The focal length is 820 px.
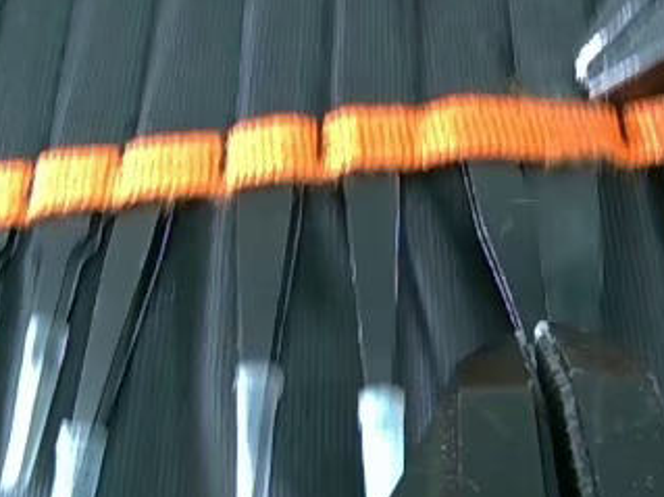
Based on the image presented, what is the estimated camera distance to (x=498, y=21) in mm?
134

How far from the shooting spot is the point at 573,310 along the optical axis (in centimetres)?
10.9

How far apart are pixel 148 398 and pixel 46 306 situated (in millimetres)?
22

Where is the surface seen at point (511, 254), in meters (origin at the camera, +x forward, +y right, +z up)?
(0.113, 0.025, -0.001)

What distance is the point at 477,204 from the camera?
0.117m

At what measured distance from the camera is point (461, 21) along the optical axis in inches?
5.28

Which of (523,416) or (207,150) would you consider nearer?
(523,416)

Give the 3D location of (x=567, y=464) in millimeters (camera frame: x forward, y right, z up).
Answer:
(65, 19, -18)

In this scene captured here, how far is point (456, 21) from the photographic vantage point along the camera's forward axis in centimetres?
13.4

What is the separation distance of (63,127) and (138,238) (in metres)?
0.026

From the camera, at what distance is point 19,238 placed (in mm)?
135

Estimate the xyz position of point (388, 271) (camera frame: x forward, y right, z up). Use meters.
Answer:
(0.117, 0.008, -0.003)

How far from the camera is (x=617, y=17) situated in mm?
117

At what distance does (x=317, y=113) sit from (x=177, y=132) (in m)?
0.022

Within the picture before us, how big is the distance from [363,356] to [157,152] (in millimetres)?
47

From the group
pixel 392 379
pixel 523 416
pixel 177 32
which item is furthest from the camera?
pixel 177 32

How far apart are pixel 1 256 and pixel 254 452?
53mm

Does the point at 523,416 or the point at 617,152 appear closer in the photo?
the point at 523,416

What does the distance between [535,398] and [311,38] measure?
0.266 ft

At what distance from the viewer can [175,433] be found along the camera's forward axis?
116mm

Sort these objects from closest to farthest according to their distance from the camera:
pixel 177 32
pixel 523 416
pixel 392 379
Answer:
pixel 523 416, pixel 392 379, pixel 177 32

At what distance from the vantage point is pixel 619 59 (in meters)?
0.117

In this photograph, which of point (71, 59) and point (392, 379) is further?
point (71, 59)
